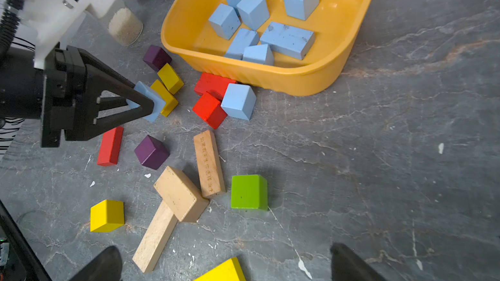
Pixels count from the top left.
Work out how far the red block at [207, 107] is from the green block at [250, 187]. I need it in cm. Reply in plain English.
roughly 10.7 cm
Do you know how wide the red block at [207, 107] is in cm? Reply in plain English.
I'd estimate 3.9 cm.
Distance of the green block at [250, 187] from the lens in cm? Reply in plain English.
Somewhere near 20.9 cm.
